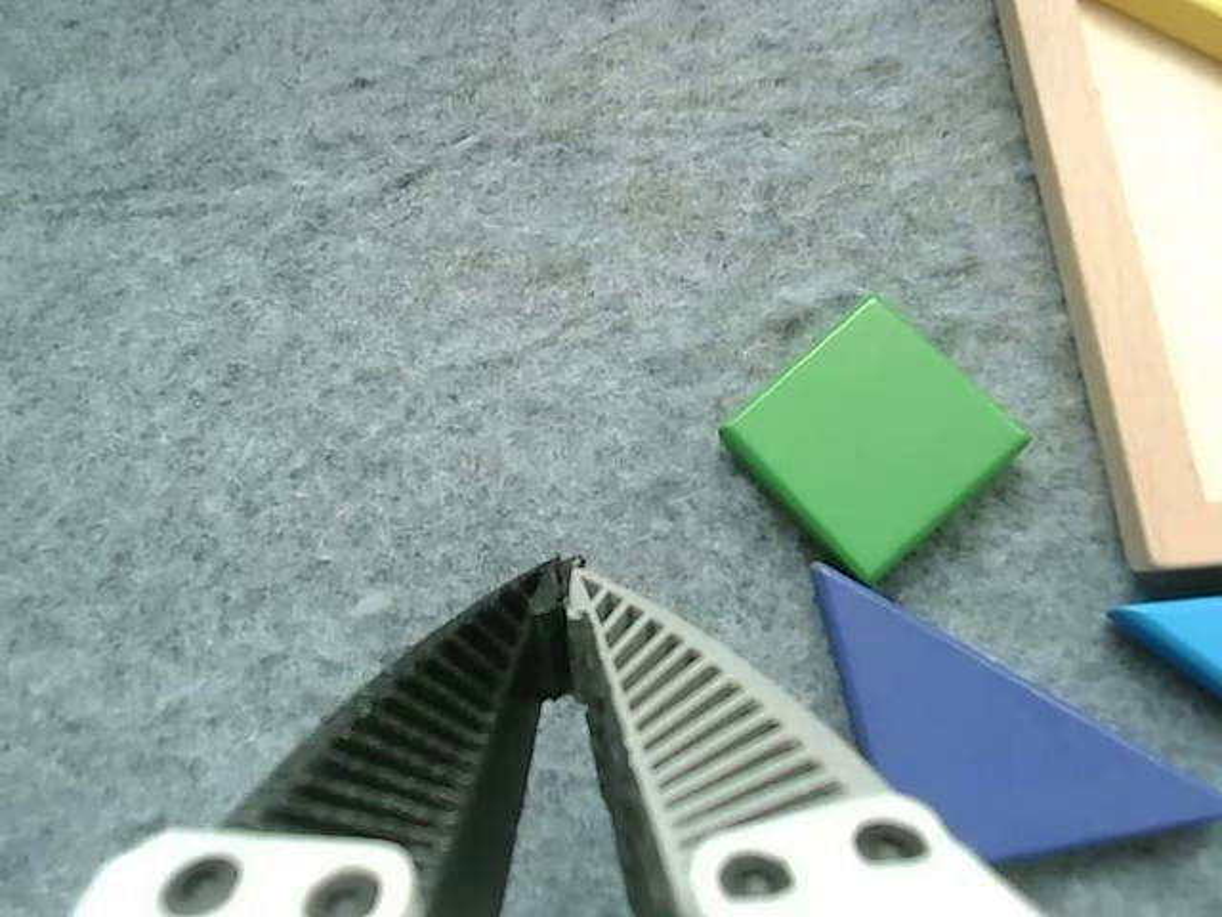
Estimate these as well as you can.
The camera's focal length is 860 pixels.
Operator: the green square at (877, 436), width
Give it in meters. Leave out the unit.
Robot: 0.035
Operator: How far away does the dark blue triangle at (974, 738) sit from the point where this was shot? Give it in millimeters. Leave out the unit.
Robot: 124
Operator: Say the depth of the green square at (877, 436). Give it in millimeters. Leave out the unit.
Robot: 137
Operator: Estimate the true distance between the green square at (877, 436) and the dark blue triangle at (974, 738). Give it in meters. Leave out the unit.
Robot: 0.047
